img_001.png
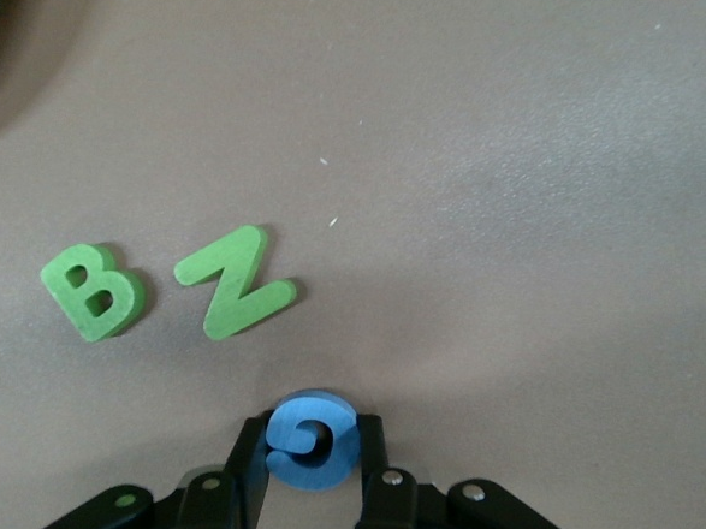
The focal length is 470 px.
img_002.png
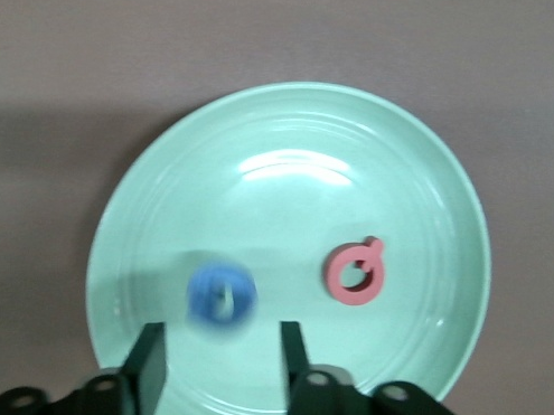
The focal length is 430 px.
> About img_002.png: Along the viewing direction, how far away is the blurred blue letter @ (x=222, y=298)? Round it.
Around 22 cm.
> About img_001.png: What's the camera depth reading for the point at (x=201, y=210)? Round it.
About 16 cm.
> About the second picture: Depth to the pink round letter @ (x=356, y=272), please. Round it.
It's 24 cm away.
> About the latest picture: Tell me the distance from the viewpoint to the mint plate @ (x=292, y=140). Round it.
That's 21 cm.
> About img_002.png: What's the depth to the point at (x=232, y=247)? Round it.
22 cm.
